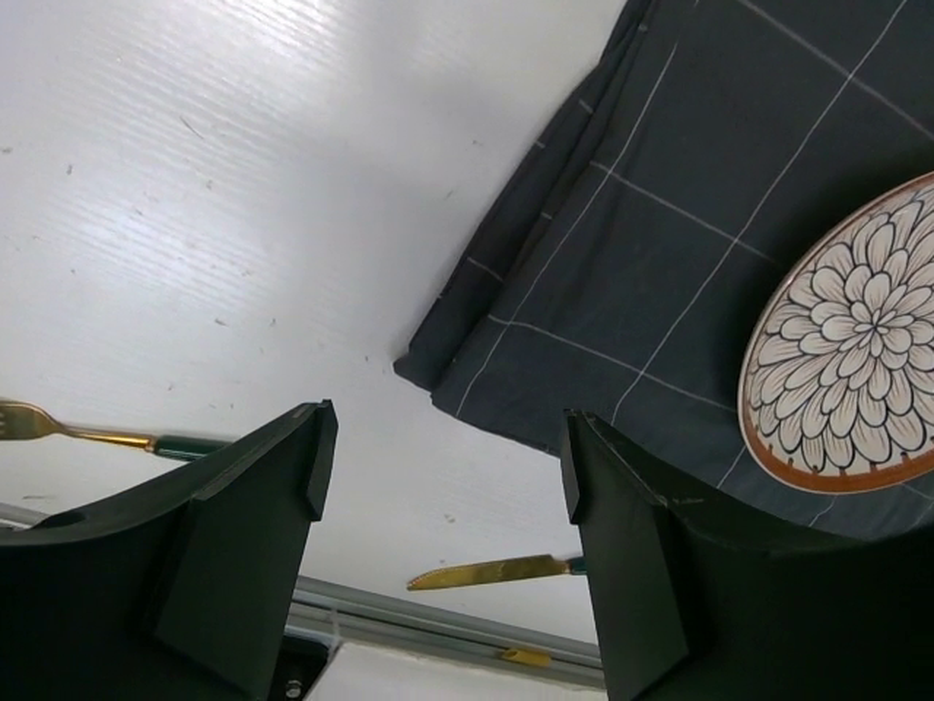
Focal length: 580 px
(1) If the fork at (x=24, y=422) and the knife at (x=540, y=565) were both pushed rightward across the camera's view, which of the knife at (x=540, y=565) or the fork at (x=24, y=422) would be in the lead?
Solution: the knife
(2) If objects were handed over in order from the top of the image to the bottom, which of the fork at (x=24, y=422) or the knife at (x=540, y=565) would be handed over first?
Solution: the fork
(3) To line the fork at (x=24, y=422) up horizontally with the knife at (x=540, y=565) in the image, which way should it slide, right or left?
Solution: right
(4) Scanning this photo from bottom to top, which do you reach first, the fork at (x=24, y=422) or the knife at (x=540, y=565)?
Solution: the knife
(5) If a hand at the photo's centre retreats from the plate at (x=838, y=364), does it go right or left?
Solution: left
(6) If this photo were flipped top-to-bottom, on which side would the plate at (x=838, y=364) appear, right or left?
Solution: right
